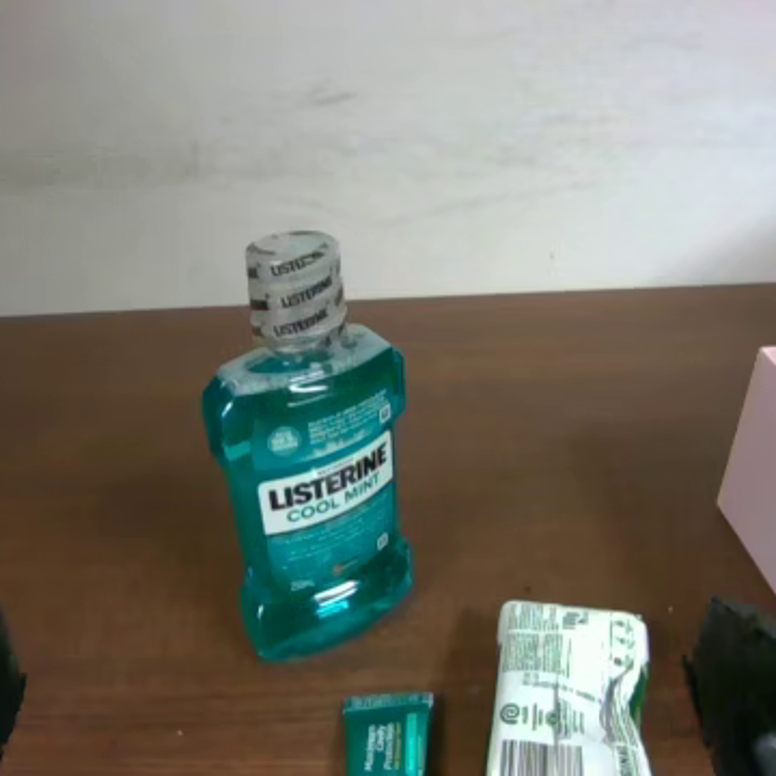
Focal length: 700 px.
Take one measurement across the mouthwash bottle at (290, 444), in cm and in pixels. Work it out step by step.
Actual span ≈ 6.8 cm
Edge pixels: (211, 448), (392, 441)
Apparent span = √((392 − 211)² + (448 − 441)²) = 181 px
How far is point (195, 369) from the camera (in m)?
0.527
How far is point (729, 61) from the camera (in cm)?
52.4
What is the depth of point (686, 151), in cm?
55.8
